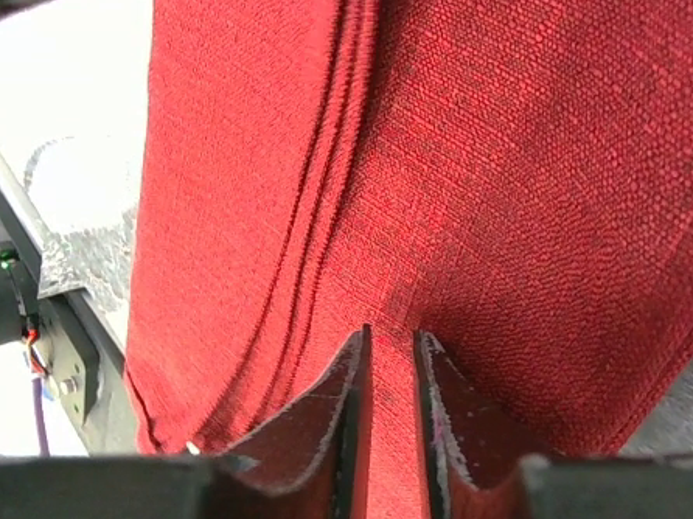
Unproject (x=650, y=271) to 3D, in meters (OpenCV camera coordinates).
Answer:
(0.056, 0.002, 0.108)

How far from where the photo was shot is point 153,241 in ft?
0.779

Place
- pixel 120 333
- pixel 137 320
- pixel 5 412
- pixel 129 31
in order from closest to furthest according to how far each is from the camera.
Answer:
pixel 129 31
pixel 137 320
pixel 120 333
pixel 5 412

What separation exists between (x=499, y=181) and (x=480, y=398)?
1.88 inches

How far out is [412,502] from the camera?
6.89 inches

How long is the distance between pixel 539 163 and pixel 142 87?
0.175 meters

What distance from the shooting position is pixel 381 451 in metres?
0.180

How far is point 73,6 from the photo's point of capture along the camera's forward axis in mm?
273

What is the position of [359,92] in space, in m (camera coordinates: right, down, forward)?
(0.003, -0.040, 0.147)

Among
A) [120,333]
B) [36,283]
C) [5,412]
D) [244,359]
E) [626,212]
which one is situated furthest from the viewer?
[5,412]

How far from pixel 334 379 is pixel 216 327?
11.6 cm

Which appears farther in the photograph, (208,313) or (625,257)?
(208,313)

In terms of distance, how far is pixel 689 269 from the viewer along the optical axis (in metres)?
0.103

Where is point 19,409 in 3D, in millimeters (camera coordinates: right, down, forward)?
(-305, 140, 592)

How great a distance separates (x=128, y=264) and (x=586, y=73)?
0.242 metres

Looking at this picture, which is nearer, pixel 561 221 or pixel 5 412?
pixel 561 221

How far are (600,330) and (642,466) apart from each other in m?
0.092

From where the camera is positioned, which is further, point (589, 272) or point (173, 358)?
point (173, 358)

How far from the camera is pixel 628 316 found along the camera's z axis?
11.3 centimetres

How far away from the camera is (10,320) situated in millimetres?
401

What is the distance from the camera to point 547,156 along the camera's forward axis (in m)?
0.117

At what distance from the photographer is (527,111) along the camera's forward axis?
4.63 inches

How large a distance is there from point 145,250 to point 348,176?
117 millimetres
